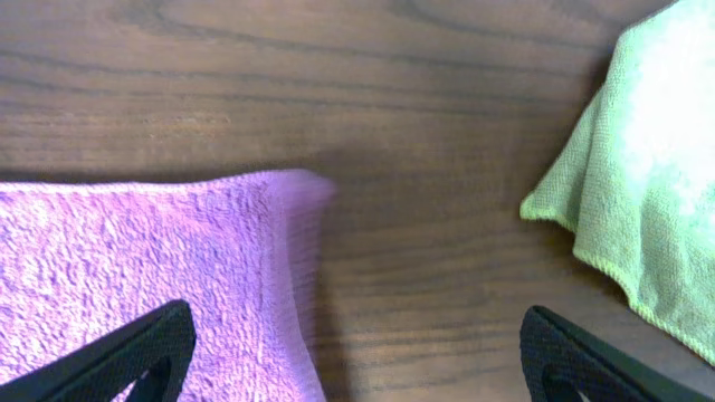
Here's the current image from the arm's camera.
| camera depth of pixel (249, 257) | 0.159 m |
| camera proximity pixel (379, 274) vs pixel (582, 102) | pixel (379, 274) |
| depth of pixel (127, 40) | 0.178 m |
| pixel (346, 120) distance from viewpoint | 0.179 m |
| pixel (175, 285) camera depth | 0.154 m |
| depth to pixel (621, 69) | 0.176 m |
